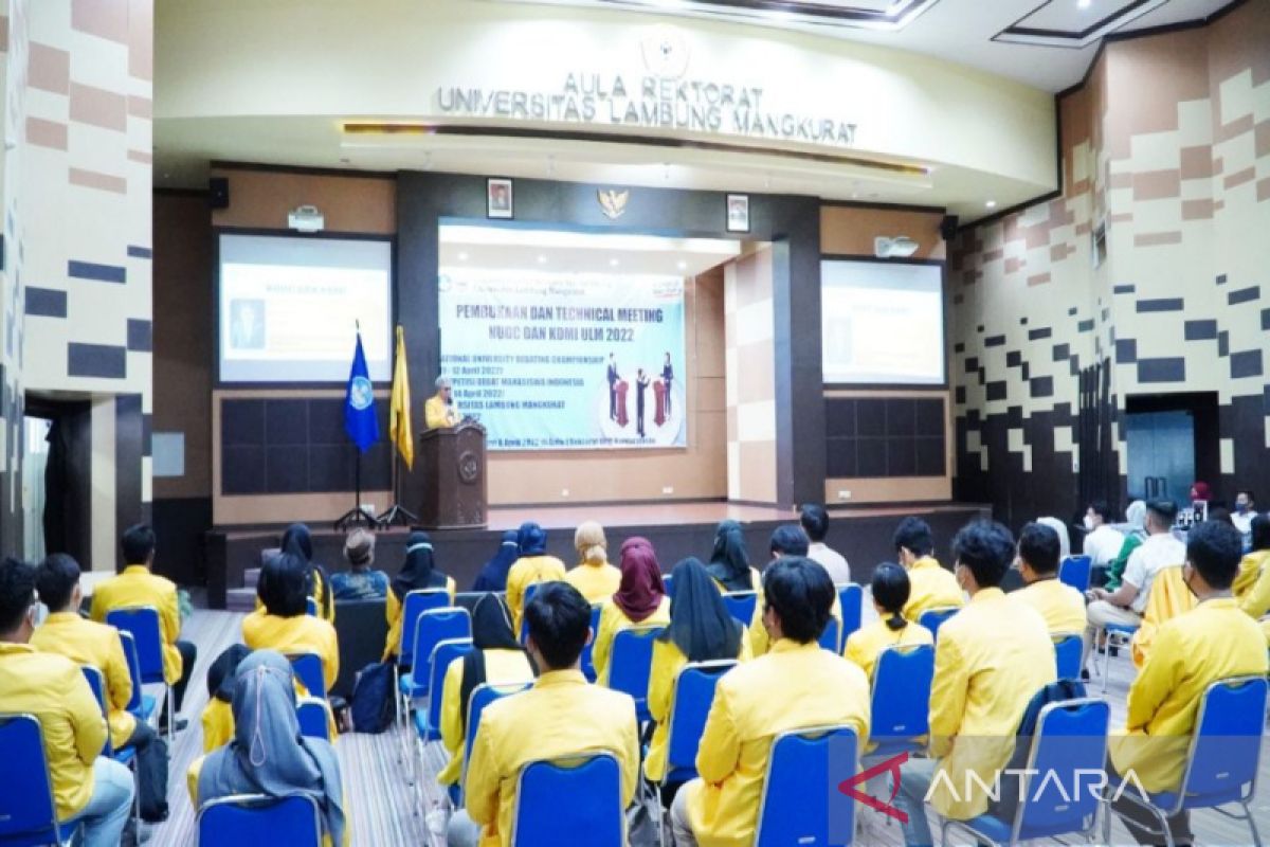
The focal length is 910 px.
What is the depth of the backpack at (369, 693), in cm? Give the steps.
Edges: (373, 662), (373, 734)
Actual size ≈ 37.1 cm
Size in the image = 734 − 662 = 72 px
Distance from the camera = focal length × actual size / size in the image = 910 × 37.1 / 72 = 468.9 cm
